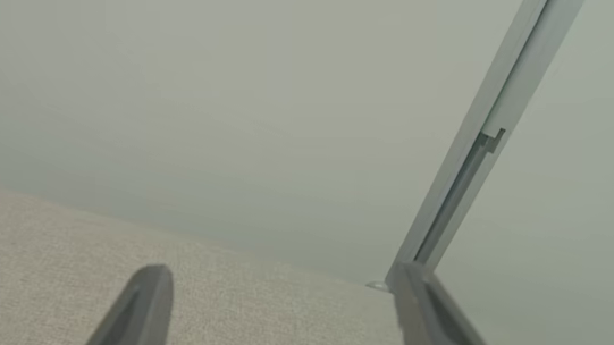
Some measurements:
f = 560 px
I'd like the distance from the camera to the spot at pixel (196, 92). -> About 0.673 m.
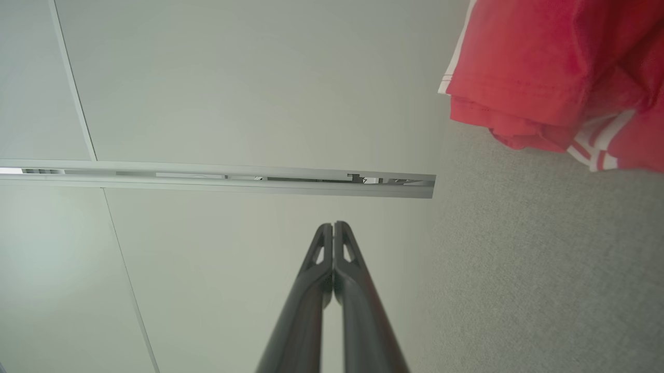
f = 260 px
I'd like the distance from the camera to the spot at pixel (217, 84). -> About 0.655 m.
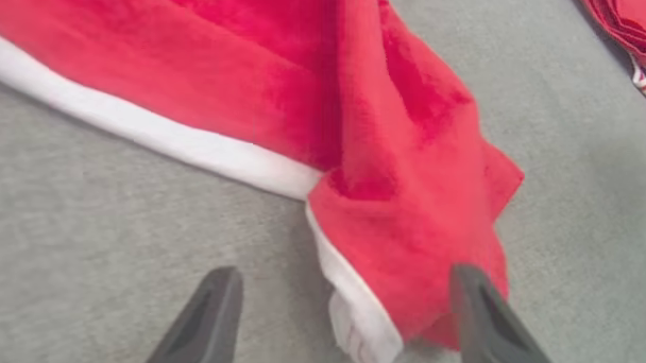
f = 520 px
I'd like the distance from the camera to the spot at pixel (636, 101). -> About 0.387 m.
